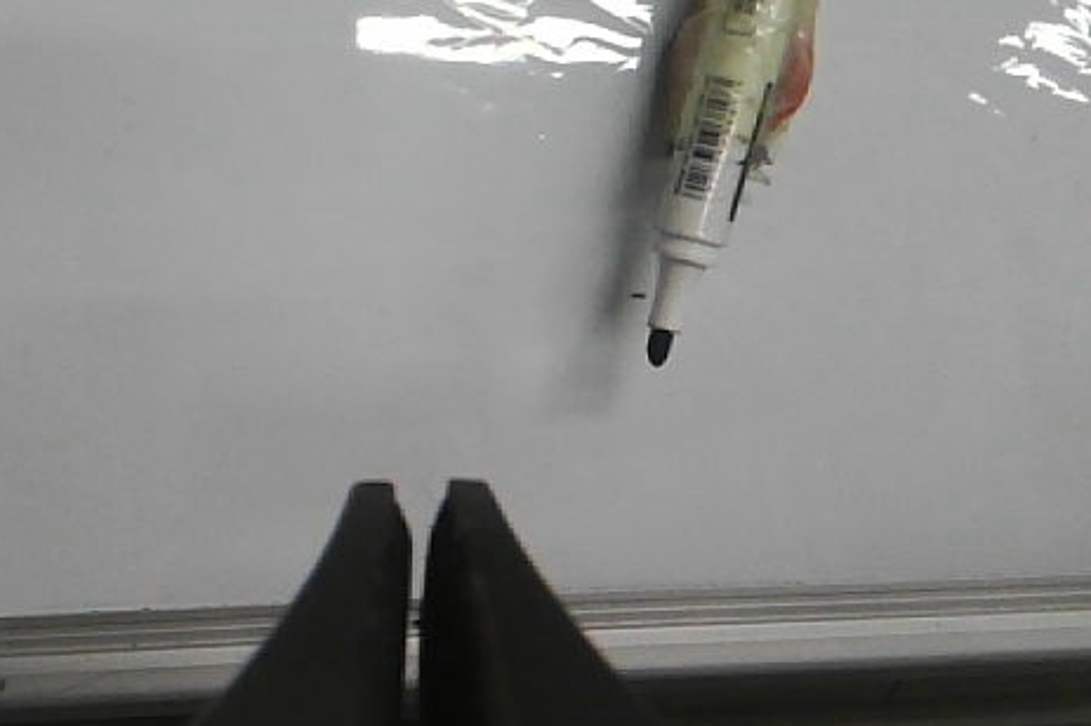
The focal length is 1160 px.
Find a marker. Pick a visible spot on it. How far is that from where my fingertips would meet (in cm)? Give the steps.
Where the fingertips would meet: pixel (416, 566), depth: about 11.6 cm
Marker: pixel (741, 60), depth: about 22.1 cm
Forward = object depth - fingertip depth = 22.1 - 11.6 = 10.5 cm
Right of the fingertips: about 6.1 cm
Down from the fingertips: about -6.6 cm
Distance = sqrt(forward^2 + right^2 + down^2) = sqrt(10.5^2 + 6.1^2 + (-6.6)^2) = 13.8 cm
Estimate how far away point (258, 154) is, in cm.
23.5
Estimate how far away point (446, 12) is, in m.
0.235
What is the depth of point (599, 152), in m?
0.243
